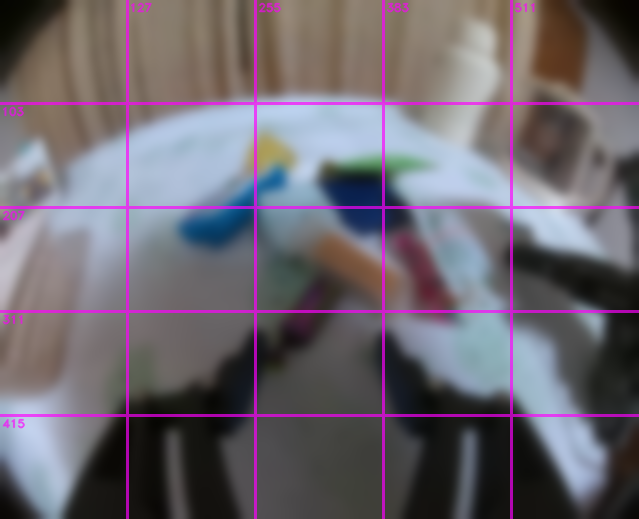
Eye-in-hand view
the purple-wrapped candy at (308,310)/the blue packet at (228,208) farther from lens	blue packet
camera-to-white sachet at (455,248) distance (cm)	14
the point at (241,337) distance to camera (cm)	13
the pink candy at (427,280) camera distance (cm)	14
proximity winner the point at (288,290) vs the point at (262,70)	point at (288,290)
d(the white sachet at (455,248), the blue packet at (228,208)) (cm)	15
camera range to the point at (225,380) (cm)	7
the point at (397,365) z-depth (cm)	9
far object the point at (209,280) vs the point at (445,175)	point at (445,175)
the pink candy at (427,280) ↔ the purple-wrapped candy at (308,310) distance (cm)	7
